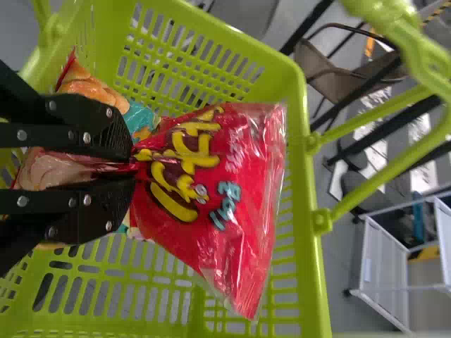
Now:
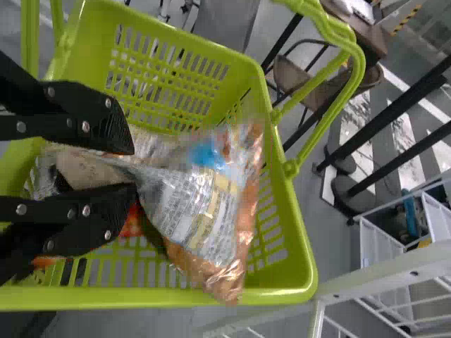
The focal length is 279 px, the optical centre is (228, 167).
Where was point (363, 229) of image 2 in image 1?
[368, 229]
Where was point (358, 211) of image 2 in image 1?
[365, 209]
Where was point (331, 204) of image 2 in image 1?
[338, 200]
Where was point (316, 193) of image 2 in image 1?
[323, 187]
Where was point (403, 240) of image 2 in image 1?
[407, 243]
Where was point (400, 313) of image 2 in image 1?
[396, 317]
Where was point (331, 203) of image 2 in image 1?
[338, 198]
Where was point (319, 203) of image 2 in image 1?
[326, 199]
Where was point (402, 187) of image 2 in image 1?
[412, 189]
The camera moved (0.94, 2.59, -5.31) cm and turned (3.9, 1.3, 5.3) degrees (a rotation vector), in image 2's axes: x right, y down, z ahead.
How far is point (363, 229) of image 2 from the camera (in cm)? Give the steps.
In image 1: (368, 229)
Lens distortion: small
Without the rotation = (368, 229) rotated by (-3.9, -1.3, -5.3) degrees = (368, 235)
Parallax in y = 235 - 229 = 6 px, too small to triangulate
Depth ≈ 180.7 cm
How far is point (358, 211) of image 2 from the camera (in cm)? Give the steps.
In image 1: (365, 209)
Lens distortion: small
Without the rotation = (365, 209) rotated by (-3.9, -1.3, -5.3) degrees = (363, 215)
Parallax in x = 363 - 358 = 5 px, too small to triangulate
Depth ≈ 194.8 cm
